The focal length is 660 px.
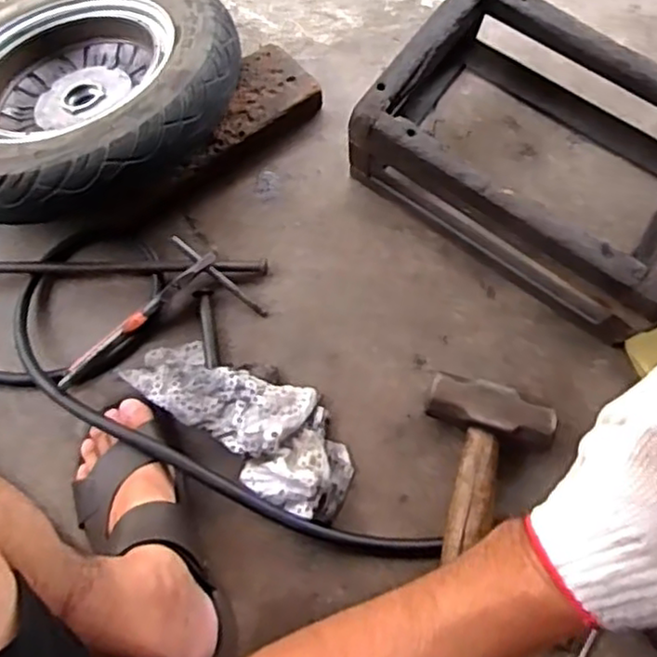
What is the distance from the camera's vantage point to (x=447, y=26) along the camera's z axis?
682 millimetres

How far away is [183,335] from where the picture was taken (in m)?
0.770

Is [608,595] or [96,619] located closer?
[608,595]

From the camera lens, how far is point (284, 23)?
896 millimetres

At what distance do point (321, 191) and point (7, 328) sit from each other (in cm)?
39.6

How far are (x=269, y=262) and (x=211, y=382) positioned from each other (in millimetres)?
162

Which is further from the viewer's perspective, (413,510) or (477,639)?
(413,510)

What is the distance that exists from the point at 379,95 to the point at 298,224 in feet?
0.687

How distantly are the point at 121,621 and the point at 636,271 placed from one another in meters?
0.507

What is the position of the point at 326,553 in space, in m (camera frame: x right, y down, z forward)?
(-0.002, 0.209, 0.730)

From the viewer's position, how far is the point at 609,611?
1.077 feet

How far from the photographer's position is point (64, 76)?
32.75 inches

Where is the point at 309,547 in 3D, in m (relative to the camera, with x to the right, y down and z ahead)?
(-0.018, 0.204, 0.728)

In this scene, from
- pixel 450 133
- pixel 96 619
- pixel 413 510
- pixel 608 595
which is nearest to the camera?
pixel 608 595

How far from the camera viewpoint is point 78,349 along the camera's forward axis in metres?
0.771

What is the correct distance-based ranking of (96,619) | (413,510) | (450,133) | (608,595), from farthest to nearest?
(450,133), (413,510), (96,619), (608,595)

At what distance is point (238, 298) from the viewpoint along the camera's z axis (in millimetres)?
773

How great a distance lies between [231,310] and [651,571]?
1.745ft

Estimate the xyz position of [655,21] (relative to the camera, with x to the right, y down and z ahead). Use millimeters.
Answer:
(465, -434, 863)

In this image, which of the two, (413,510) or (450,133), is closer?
(413,510)

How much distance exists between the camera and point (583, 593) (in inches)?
12.96

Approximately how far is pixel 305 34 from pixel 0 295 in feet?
1.722

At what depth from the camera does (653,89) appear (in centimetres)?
66.4
